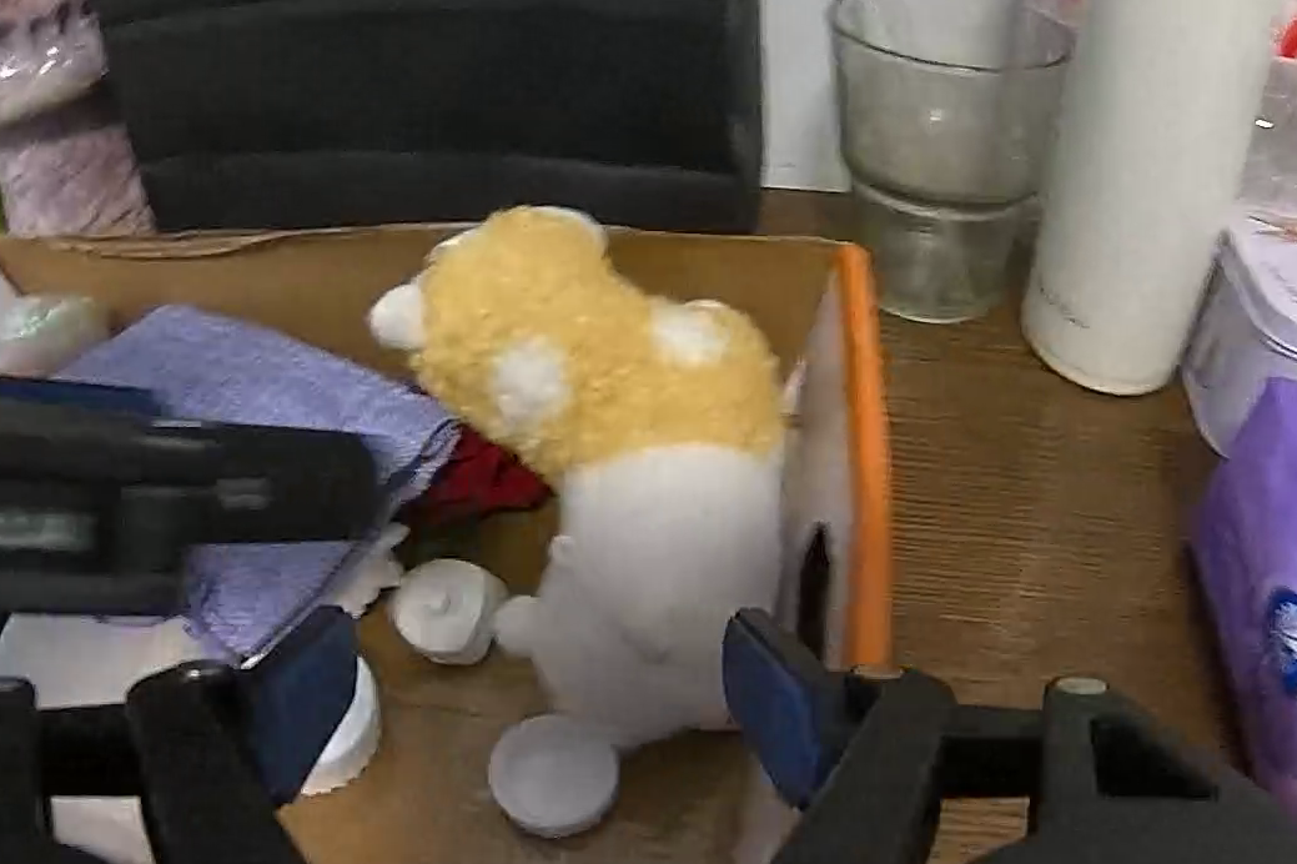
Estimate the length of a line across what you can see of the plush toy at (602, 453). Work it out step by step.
Physical span ≈ 12.8 cm
Edge pixels: (539, 206), (675, 734)
Span in pixels = sqrt((675 - 539)^2 + (734 - 206)^2) = 545 px
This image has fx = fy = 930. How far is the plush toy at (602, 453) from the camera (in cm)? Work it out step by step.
Distance = focal length * physical span / span in pixels = 930 * 12.8 / 545 = 21.8 cm
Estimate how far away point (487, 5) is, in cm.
27.9
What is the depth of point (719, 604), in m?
0.194
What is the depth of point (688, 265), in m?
0.254
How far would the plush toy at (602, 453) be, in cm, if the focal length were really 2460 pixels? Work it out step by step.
Distance = focal length * physical span / span in pixels = 2460 * 12.8 / 545 = 57.8 cm
